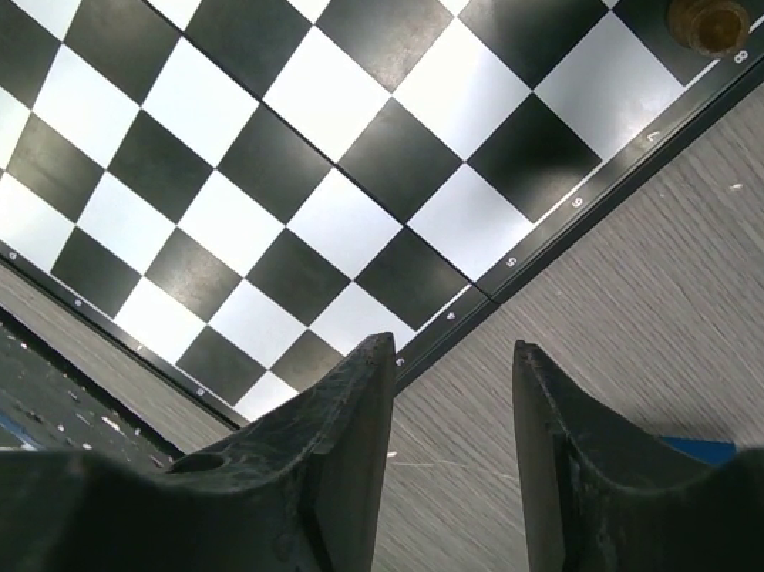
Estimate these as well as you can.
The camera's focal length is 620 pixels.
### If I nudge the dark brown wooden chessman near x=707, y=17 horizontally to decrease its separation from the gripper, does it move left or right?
left

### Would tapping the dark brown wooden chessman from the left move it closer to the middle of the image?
no

